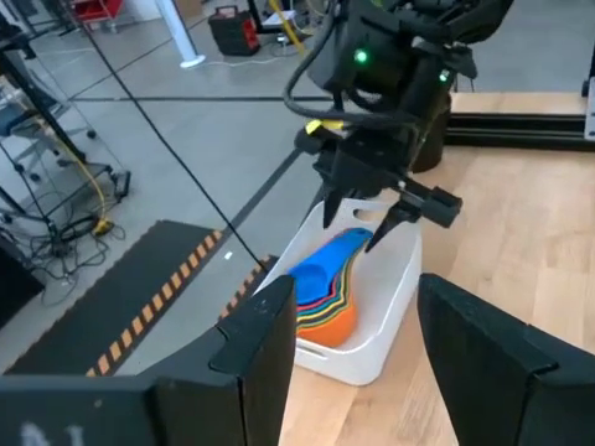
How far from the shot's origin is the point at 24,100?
279.5 cm

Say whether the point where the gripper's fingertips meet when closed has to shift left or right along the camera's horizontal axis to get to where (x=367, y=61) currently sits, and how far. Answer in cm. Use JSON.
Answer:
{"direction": "right", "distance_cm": 3.6}

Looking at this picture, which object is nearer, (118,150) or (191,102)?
(118,150)

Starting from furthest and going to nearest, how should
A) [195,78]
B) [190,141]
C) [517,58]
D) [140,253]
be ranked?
[195,78], [190,141], [517,58], [140,253]

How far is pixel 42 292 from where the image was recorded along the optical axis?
2.252 m

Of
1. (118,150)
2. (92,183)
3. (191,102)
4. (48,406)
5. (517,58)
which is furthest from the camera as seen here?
(191,102)

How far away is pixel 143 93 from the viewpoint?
4.472m

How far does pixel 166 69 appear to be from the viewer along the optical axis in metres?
4.879

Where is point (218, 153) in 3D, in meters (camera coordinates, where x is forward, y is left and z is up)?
(2.916, 0.555, 0.499)

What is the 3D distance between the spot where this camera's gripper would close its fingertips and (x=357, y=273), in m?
0.404

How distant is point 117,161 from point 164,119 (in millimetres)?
674

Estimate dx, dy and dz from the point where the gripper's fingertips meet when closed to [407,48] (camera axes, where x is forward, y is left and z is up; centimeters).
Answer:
(20.9, -7.0, 16.1)

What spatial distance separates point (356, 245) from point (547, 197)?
0.282 m

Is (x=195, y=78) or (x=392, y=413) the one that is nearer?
(x=392, y=413)

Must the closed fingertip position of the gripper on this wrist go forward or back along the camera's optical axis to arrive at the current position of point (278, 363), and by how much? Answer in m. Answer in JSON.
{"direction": "back", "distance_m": 0.028}

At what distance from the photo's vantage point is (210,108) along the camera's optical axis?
3.606m

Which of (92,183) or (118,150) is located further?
(118,150)

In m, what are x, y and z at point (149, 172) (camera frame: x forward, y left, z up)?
(2.996, 1.068, 0.364)

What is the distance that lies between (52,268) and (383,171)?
8.446ft

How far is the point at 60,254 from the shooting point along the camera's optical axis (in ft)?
8.164

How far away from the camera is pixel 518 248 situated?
1.529ft

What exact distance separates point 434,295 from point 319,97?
3.214 meters

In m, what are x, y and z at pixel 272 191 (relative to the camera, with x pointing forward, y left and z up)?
(2.365, 0.143, 0.184)

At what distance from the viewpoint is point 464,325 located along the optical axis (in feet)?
0.256

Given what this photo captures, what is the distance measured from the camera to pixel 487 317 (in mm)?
74

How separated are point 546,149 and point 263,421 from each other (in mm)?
653

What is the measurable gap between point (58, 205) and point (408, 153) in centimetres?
296.4
